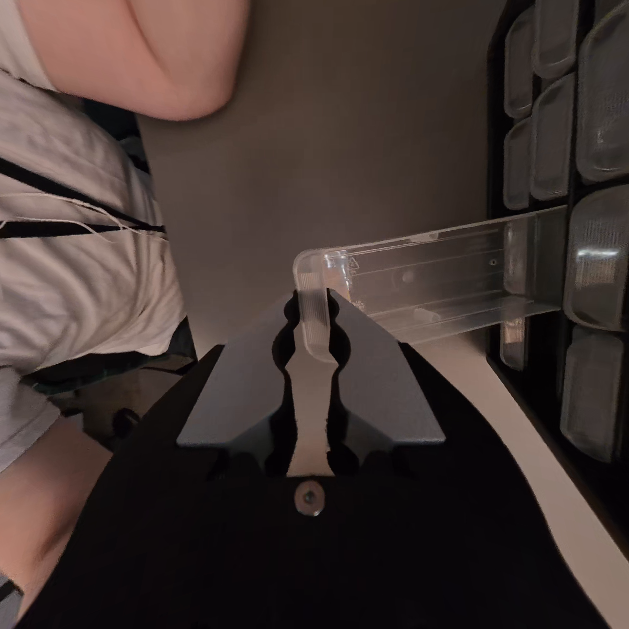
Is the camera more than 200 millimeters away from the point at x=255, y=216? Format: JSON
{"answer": true}
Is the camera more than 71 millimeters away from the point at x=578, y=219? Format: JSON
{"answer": true}
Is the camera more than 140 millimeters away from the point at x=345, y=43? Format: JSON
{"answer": true}
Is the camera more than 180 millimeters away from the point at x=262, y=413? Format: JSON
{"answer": false}
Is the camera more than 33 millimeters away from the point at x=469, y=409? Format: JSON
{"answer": true}
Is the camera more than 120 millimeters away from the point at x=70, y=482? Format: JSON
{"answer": true}
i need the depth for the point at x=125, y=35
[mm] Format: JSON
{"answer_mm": 214}
